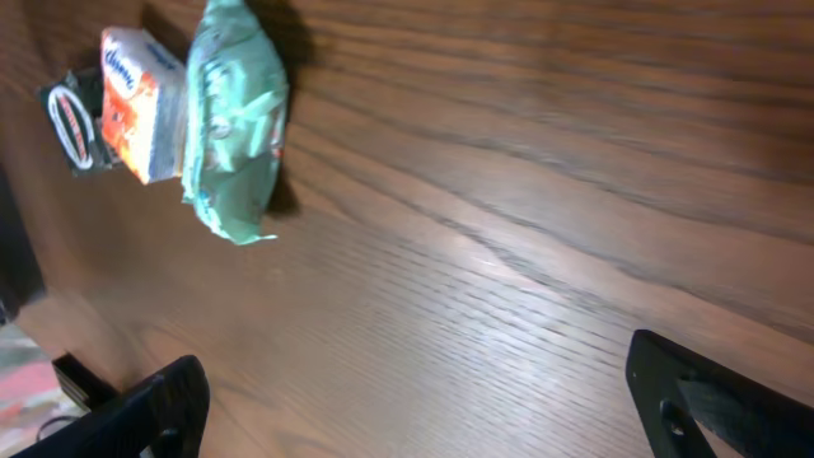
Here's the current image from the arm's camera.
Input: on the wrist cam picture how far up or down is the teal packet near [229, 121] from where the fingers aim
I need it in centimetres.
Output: Shift 3.7 centimetres up to line up.
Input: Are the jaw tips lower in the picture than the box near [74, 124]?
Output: Yes.
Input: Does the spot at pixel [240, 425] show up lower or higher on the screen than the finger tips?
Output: In the image, the spot at pixel [240, 425] appears lower than the finger tips.
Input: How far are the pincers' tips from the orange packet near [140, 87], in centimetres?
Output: The fingertips are 21.3 centimetres from the orange packet near [140, 87].
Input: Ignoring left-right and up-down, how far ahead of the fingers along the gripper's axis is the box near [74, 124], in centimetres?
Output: That'd be 21.0 centimetres.
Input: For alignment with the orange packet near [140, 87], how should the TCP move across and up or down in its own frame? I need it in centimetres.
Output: To line the gripper up with the orange packet near [140, 87] in its own frame, it should move 13.9 centimetres left and 4.9 centimetres up.
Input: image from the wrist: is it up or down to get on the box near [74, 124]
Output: Up in the wrist-cam view.
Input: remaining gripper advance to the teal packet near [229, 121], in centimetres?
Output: About 11.7 centimetres, forward only.
